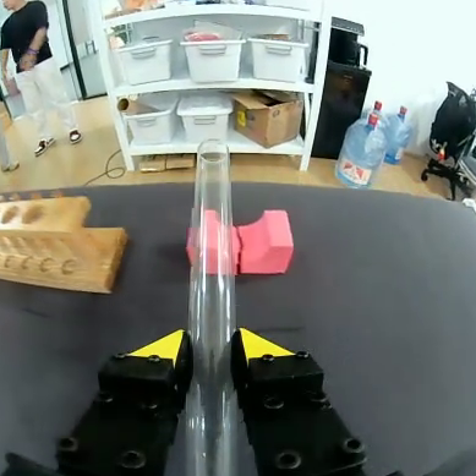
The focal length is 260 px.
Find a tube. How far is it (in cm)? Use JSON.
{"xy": [212, 403], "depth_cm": 8.9}
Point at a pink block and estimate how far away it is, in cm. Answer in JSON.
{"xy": [266, 240], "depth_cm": 20.6}
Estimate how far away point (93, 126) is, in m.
2.183
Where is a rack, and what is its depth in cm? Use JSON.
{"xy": [163, 26], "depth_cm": 123.6}
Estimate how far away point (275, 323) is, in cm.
19.8
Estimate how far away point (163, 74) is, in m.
1.143
